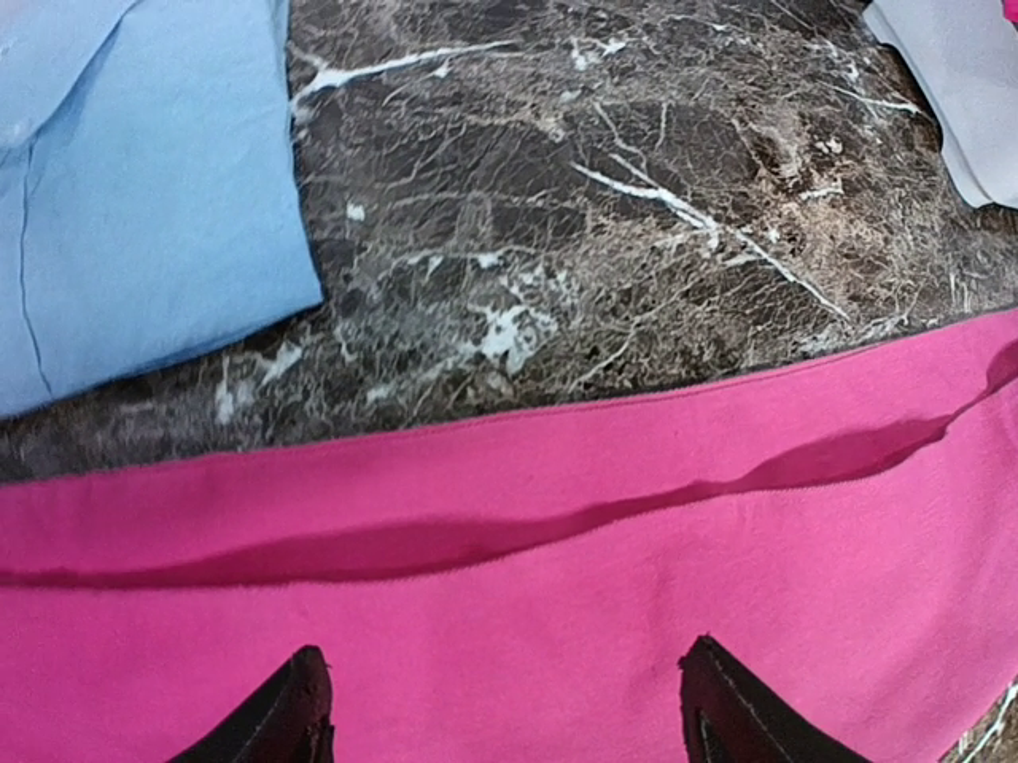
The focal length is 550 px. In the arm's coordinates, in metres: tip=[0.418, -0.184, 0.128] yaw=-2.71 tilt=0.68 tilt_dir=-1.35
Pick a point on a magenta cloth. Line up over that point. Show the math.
Magenta cloth: at (503, 580)
Going straight down, the gripper lands at: (462, 600)
Gap right in the image ≈ 0.015 m
Gap up in the image ≈ 0.007 m
Image right, in the arm's axes = (cos(yaw), sin(yaw)) = (cos(-2.71), sin(-2.71)) = (-0.908, -0.418)
Image up, in the arm's axes = (-sin(yaw), cos(yaw)) = (0.418, -0.908)
Move = gap right × image right + gap up × image up = 0.015 × (-0.908, -0.418) + 0.007 × (0.418, -0.908) = (-0.011, -0.013) m
Target = tip + move = (0.418, -0.184) + (-0.011, -0.013) = (0.407, -0.197) m
Length of the move = √((-0.011)² + (-0.013)²) = 0.017 m
Lined up to begin with (within 0.02 m)? 0.017 < 0.02, so yes
